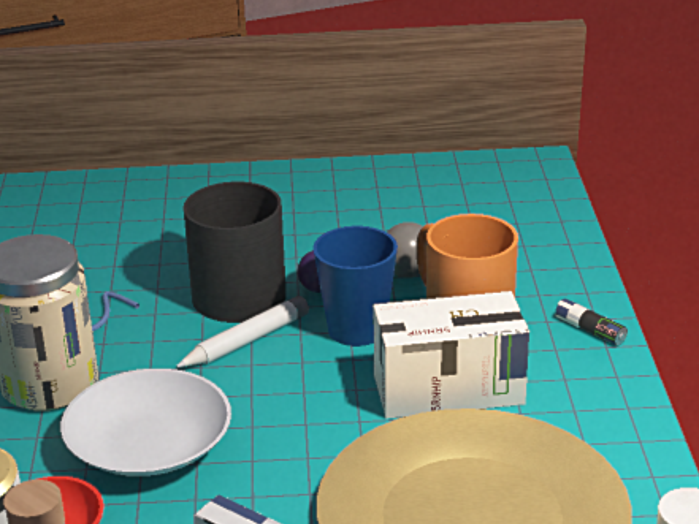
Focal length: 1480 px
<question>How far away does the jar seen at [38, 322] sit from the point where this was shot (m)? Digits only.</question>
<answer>1.17</answer>
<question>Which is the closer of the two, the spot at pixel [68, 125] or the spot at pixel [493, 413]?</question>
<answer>spot at pixel [493, 413]</answer>
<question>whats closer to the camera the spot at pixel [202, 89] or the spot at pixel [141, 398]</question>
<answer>spot at pixel [141, 398]</answer>
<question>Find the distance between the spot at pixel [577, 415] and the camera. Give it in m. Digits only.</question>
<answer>1.21</answer>
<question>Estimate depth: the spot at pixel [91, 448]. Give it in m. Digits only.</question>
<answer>1.17</answer>
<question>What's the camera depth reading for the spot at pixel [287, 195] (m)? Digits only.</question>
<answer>1.53</answer>
